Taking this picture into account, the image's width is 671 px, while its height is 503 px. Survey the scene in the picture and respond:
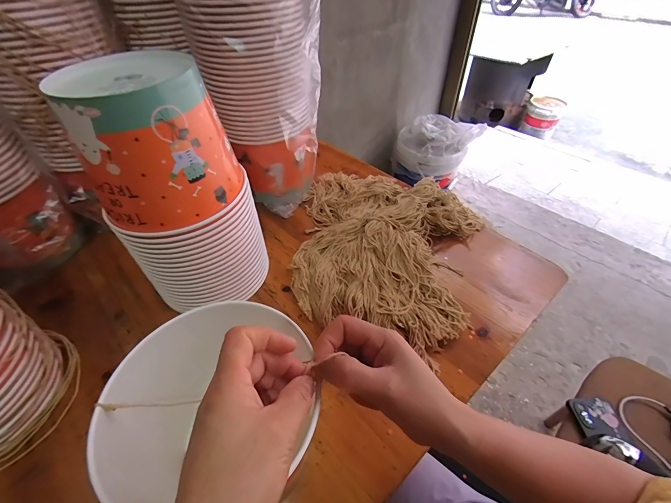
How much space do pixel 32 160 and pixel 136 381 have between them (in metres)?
0.39

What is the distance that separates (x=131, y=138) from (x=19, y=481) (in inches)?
14.23

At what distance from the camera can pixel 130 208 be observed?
12.53 inches

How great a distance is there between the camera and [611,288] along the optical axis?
1249 millimetres

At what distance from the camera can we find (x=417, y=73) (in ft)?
4.58

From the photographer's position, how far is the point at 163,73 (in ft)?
1.02

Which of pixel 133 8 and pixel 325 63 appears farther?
pixel 325 63

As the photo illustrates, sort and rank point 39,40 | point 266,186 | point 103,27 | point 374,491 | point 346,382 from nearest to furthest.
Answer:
point 346,382
point 374,491
point 39,40
point 103,27
point 266,186

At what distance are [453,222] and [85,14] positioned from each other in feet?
1.87

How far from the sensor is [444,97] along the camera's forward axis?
5.462ft

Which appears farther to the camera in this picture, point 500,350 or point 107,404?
point 500,350

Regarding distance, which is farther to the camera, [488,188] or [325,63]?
[488,188]

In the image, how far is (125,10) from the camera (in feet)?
1.45

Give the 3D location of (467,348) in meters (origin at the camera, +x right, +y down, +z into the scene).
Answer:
(0.166, 0.122, 0.401)

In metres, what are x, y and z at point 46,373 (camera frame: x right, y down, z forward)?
(-0.335, 0.141, 0.368)

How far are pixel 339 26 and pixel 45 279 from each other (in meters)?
1.20

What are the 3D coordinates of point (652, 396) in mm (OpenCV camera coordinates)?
(615, 282, 616)

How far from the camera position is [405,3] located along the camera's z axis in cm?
118.4

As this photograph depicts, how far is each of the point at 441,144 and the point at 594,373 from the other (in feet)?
3.17

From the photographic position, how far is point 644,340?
1.11 m

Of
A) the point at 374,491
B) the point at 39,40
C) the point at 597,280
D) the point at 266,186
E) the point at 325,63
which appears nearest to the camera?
the point at 374,491

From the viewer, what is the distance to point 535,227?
5.038 feet

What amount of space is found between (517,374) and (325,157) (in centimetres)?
95.6
